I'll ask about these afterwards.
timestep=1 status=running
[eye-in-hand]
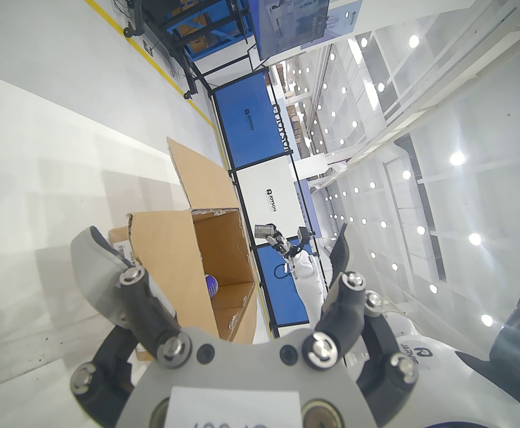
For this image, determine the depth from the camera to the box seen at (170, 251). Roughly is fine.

9 inches

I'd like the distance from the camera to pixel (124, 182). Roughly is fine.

15 inches

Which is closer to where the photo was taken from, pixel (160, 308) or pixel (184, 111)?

pixel (160, 308)

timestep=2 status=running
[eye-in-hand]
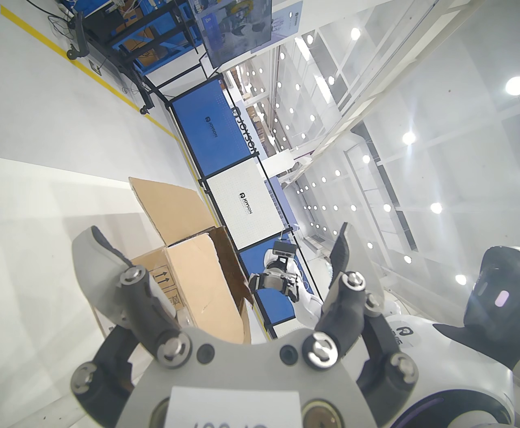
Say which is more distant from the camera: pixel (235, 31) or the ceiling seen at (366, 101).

the ceiling seen at (366, 101)

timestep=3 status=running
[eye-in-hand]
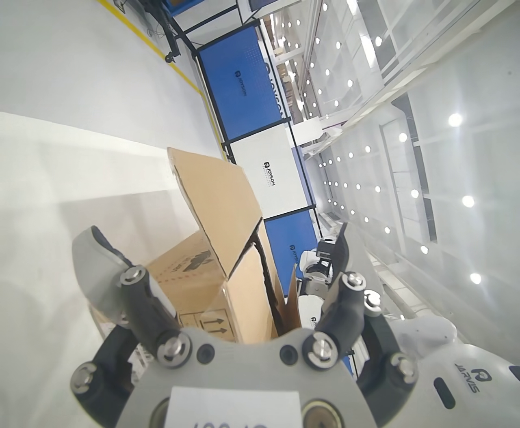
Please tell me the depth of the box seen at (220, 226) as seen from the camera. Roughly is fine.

8 inches

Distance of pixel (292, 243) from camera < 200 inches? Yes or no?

yes

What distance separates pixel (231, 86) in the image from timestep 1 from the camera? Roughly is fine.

131 inches

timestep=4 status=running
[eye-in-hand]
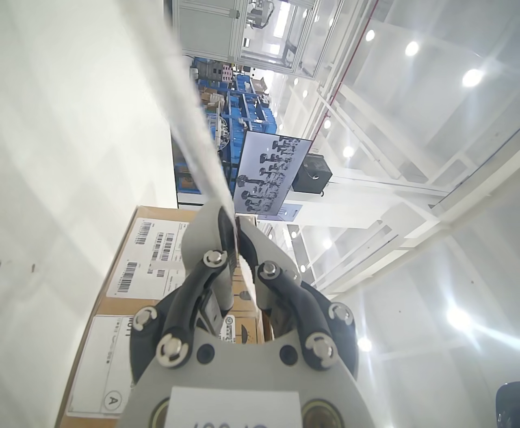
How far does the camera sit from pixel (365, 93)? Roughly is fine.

154 inches

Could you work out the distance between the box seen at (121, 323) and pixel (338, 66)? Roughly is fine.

219 inches

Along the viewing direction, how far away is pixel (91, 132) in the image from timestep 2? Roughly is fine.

53 inches

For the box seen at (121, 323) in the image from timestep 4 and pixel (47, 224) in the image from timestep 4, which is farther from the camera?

the box seen at (121, 323) in the image from timestep 4

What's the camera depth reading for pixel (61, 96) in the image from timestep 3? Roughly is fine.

33 inches

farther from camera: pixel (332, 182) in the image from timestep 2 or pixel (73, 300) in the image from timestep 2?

pixel (332, 182) in the image from timestep 2

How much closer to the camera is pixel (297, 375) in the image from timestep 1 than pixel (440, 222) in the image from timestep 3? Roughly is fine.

162 inches

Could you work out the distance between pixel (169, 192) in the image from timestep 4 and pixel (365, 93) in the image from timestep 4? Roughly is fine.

199 inches

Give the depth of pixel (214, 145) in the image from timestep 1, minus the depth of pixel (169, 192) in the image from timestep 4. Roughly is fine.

103 inches

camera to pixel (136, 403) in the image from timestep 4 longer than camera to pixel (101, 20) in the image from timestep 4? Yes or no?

no

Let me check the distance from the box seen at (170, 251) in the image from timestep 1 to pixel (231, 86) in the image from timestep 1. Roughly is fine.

153 inches

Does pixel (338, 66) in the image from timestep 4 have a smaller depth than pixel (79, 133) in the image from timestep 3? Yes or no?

no

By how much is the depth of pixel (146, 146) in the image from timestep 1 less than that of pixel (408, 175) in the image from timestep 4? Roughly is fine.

118 inches

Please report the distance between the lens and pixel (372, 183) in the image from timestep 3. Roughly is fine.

234 inches

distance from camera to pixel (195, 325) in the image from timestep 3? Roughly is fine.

7 inches

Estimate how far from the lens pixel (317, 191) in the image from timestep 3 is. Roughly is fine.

267 inches

